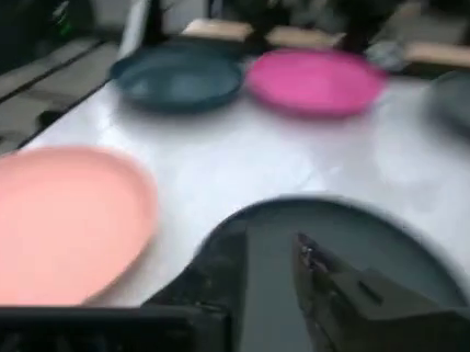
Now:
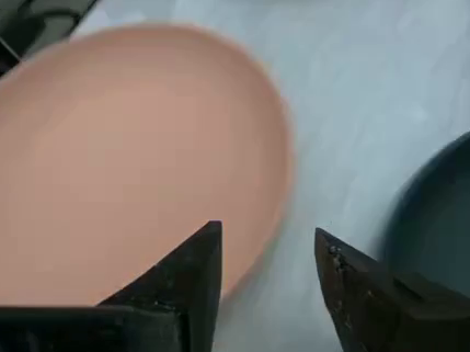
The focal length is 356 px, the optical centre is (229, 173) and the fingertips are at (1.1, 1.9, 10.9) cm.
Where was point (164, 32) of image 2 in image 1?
[82, 152]
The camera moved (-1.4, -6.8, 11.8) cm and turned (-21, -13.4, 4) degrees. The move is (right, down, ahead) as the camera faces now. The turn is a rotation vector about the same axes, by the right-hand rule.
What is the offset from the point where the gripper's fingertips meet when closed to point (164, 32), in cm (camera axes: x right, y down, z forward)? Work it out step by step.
Match in image 1: (82, 152)
Lens distortion: small
Without the rotation = (82, 152) rotated by (21, 13.4, -4) degrees = (159, 26)
Disparity in y = 26 - 32 = -6 px, too small to triangulate
Estimated depth ~ 23.1 cm
Right of the camera = (x - centre x) * depth / focal length = (164 - 229) * 23.1 / 356 = -4.2 cm
Down from the camera = (y - centre y) * depth / focal length = (32 - 173) * 23.1 / 356 = -9.1 cm
From the fingertips = (right, down, depth) - fingertips = (-4.2, -9.1, 23.1) - (1.1, 1.9, 10.9) = (-5.3, -11.0, 12.2) cm
If I closed now, would that point be between the fingertips? no
